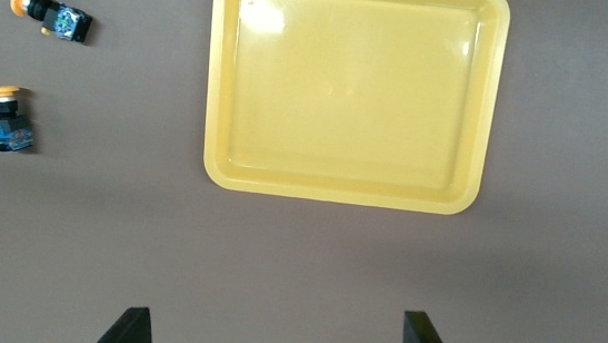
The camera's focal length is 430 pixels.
Q1. Is the gripper going to be short of the yellow tray located at (357, 84) even after moving 20 cm in the direction it points? Return a boolean.
A1. True

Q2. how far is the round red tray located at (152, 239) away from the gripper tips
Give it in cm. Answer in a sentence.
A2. The camera can't see the round red tray from here.

